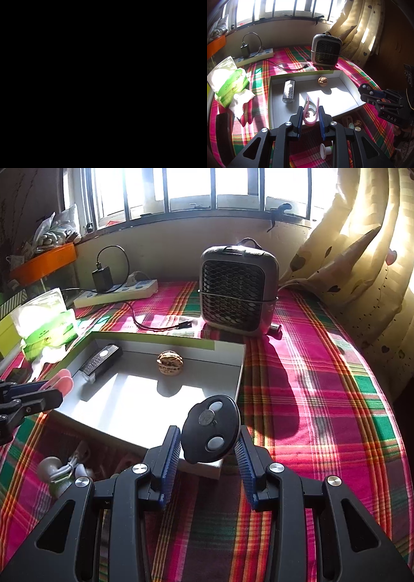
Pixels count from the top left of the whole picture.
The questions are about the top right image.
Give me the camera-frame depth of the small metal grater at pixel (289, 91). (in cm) About 18.5 cm.
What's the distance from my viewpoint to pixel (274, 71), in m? About 0.269 m.
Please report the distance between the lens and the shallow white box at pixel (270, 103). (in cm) About 15.9 cm.
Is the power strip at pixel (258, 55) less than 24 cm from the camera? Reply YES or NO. NO.
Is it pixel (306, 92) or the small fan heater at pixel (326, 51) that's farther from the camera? The small fan heater at pixel (326, 51).
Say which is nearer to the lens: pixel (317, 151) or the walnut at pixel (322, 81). Pixel (317, 151).
